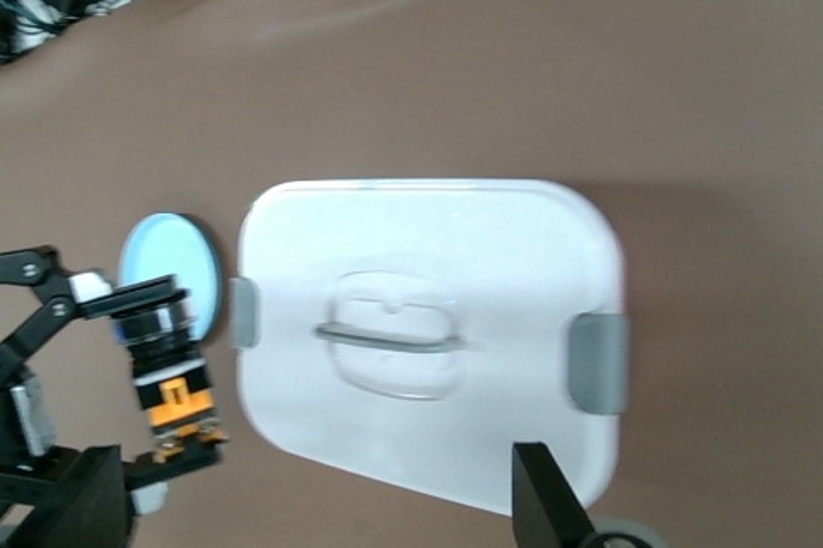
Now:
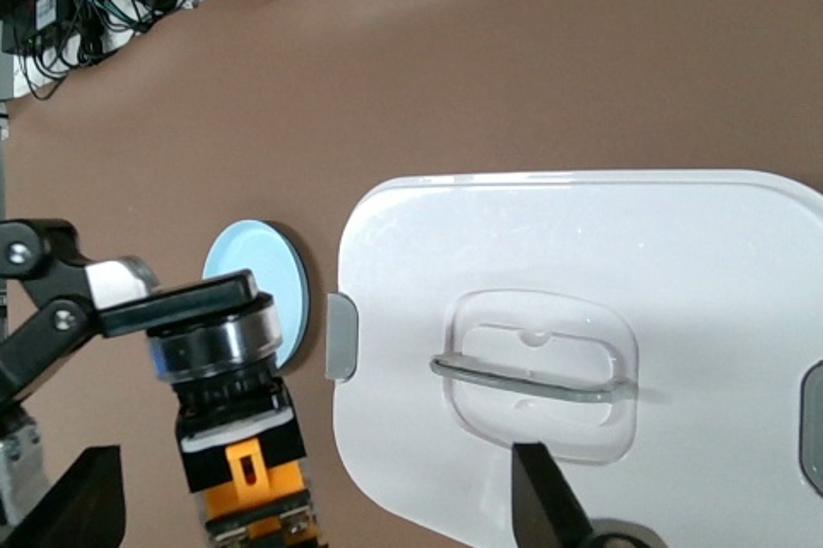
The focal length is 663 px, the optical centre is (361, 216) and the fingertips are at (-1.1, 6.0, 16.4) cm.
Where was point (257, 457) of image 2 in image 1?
[182, 388]
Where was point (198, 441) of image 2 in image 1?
[145, 379]
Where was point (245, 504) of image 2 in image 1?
[175, 417]
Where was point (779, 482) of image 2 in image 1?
[550, 401]
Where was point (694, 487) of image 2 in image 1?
[498, 410]
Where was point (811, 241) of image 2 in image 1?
[573, 232]
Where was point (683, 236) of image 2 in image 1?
[493, 229]
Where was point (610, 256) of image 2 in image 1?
[444, 245]
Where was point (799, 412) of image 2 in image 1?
[563, 351]
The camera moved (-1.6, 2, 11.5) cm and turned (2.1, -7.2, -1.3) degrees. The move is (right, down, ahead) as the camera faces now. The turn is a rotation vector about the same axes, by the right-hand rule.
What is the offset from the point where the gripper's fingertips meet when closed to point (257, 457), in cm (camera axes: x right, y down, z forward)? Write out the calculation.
Same point in image 1: (182, 388)
Lens distortion: small
Without the rotation = (182, 388) rotated by (-2.1, 7.2, 1.3) degrees = (264, 406)
Shift in y = 406 - 457 = -51 px
Pixels from centre = 406 - 216 = 190 px
Depth = (focal length * move down - pixels from centre * move ahead) / shift = (663 * 2 - 190 * 11.5) / (-51) = (1326 - 2185) / (-51) = -859 / (-51) = 16.8 cm
Right of the camera = (x - centre x) * depth / focal length = (257 - 361) * 16.8 / 663 = -2.6 cm
Down from the camera = (y - centre y) * depth / focal length = (457 - 216) * 16.8 / 663 = 6.1 cm
Offset = (right, down, depth) - fingertips = (-2.6, 6.1, 16.8) - (-1.1, 6.0, 16.4) = (-1.5, 0.1, 0.4) cm
Is that point where the fingertips would close? yes
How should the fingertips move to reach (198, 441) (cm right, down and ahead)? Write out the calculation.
Same point in image 1: (145, 379)
Lens distortion: small
Without the rotation = (145, 379) rotated by (-2.1, 7.2, 1.3) degrees = (229, 395)
Shift in y = 395 - 441 = -46 px
Pixels from centre = 395 - 216 = 179 px
Depth = (focal length * move down - pixels from centre * move ahead) / shift = (663 * 2 - 179 * 11.5) / (-46) = (1326 - 2058.5) / (-46) = -732.5 / (-46) = 15.9 cm
Right of the camera = (x - centre x) * depth / focal length = (198 - 361) * 15.9 / 663 = -3.9 cm
Down from the camera = (y - centre y) * depth / focal length = (441 - 216) * 15.9 / 663 = 5.4 cm
Offset = (right, down, depth) - fingertips = (-3.9, 5.4, 15.9) - (-1.1, 6.0, 16.4) = (-2.8, -0.6, -0.5) cm
Is that point where the fingertips would close? maybe
